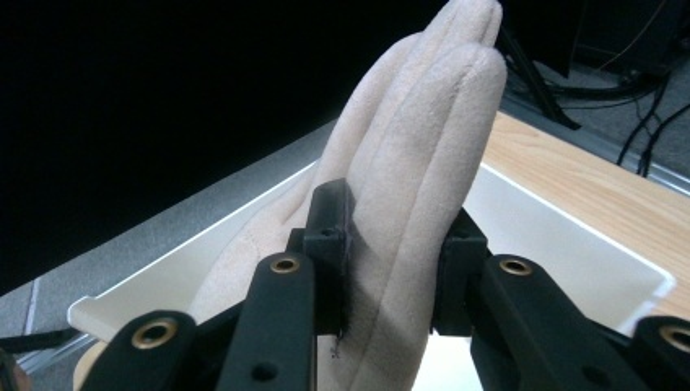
Which object has the greater depth, pixel x=529, y=153 or pixel x=441, y=92?
=> Pixel x=529, y=153.
What distance is pixel x=56, y=287 from the camera at? (Unit: millimetres) A rough figure will do.
=> About 1424 mm.
What is the distance between pixel x=277, y=308 and pixel x=67, y=289, measured point to point? (Unit: millimetres) A rough figure will do.
=> About 1771 mm.
Please tell me the depth of pixel x=67, y=289 as seen from the camera. (Unit: millimetres) A rough figure will do.
=> About 1405 mm.
Pixel x=466, y=254 and pixel x=129, y=30: which is further from the camera?
=> Pixel x=129, y=30.
